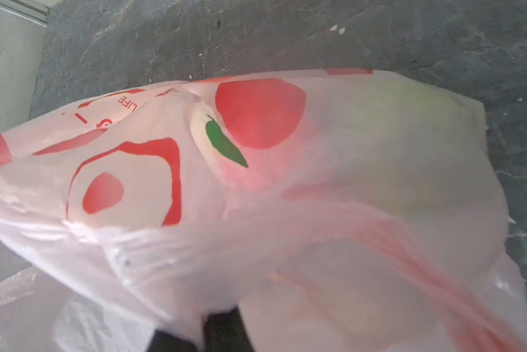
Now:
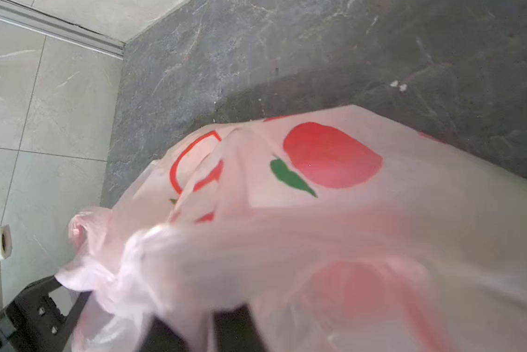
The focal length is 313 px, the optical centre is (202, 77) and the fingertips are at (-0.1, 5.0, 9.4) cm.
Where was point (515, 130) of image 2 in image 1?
[439, 61]
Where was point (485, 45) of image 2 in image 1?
out of view
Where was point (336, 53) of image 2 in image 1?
[280, 2]
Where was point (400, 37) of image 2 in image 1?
out of view
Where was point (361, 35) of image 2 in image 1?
out of view
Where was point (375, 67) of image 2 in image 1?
[316, 13]
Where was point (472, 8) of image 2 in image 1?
out of view
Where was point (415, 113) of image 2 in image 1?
[352, 54]
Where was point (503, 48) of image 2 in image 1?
out of view
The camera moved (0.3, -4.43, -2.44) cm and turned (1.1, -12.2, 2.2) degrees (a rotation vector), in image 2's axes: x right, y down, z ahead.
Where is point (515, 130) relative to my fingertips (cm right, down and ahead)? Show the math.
In image 1: (439, 61)
Lens distortion: small
Corrected for the turn = (439, 61) rotated by (-1.1, 12.2, -2.2) degrees = (565, 52)
Parallax in y = 52 - 130 = -78 px
Pixels from centre = 52 - 77 = -25 px
Depth = (focal length * move down - pixels from centre * move ahead) / parallax = (313 * (-4.43) - (-25) * (-2.44)) / (-78) = (-1386.59 - 61) / (-78) = -1447.59 / (-78) = 18.6 cm
Right of the camera: about 18.6 cm
Down from the camera: about 2.9 cm
Offset = (right, down, depth) - fingertips = (18.6, 2.9, 18.6) - (-0.1, 5.0, 9.4) = (18.7, -2.1, 9.2) cm
Between the fingers? no
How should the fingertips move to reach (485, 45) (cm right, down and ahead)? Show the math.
In image 1: out of view, so can't triangulate
Depth by eye: about 21.6 cm
Right of the camera: about 19.6 cm
Down from the camera: about -2.0 cm
Offset = (right, down, depth) - fingertips = (19.6, -2.0, 21.6) - (-0.1, 5.0, 9.4) = (19.7, -7.0, 12.2) cm
Between the fingers? no
